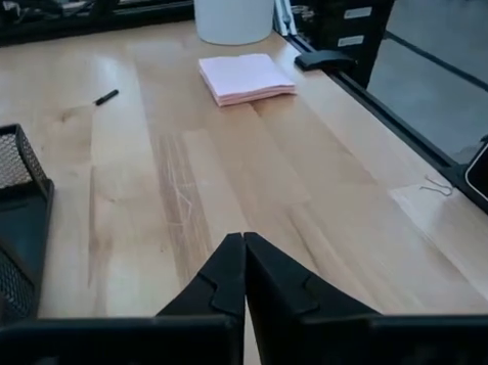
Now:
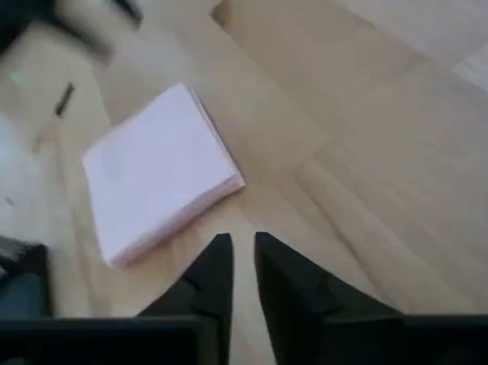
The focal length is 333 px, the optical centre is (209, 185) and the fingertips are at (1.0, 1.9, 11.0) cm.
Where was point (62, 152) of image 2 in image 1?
[93, 130]
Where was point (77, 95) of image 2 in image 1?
[119, 98]
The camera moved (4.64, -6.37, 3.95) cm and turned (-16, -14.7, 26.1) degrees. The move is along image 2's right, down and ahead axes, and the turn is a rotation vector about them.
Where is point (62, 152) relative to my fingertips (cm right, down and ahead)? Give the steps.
Same point in image 1: (93, 130)
Lens distortion: small
Without the rotation = (93, 130) rotated by (16, 14.7, -26.1) degrees = (143, 77)
Shift in x = 143 - 62 = 81 px
Pixels from centre = 143 - 209 = -66 px
Depth = (focal length * move right - pixels from centre * move ahead) / shift = (333 * 4.64 - (-66) * 3.95) / 81 = (1545.12 - (-260.7)) / 81 = 1805.82 / 81 = 22.3 cm
Right of the camera = (x - centre x) * depth / focal length = (62 - 209) * 22.3 / 333 = -9.8 cm
Down from the camera = (y - centre y) * depth / focal length = (152 - 185) * 22.3 / 333 = -2.2 cm
From the fingertips = (right, down, depth) - fingertips = (-9.8, -2.2, 22.3) - (1.0, 1.9, 11.0) = (-10.8, -4.1, 11.3) cm
Is that point where the fingertips would close? no
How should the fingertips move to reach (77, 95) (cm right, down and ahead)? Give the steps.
Same point in image 1: (119, 98)
Lens distortion: small
Without the rotation = (119, 98) rotated by (16, 14.7, -26.1) degrees = (148, 33)
Shift in x = 148 - 77 = 71 px
Pixels from centre = 148 - 209 = -61 px
Depth = (focal length * move right - pixels from centre * move ahead) / shift = (333 * 4.64 - (-61) * 3.95) / 71 = (1545.12 - (-240.95)) / 71 = 1786.07 / 71 = 25.2 cm
Right of the camera = (x - centre x) * depth / focal length = (77 - 209) * 25.2 / 333 = -10.0 cm
Down from the camera = (y - centre y) * depth / focal length = (95 - 185) * 25.2 / 333 = -6.8 cm
From the fingertips = (right, down, depth) - fingertips = (-10.0, -6.8, 25.2) - (1.0, 1.9, 11.0) = (-11.0, -8.7, 14.2) cm
Is that point where the fingertips would close? no
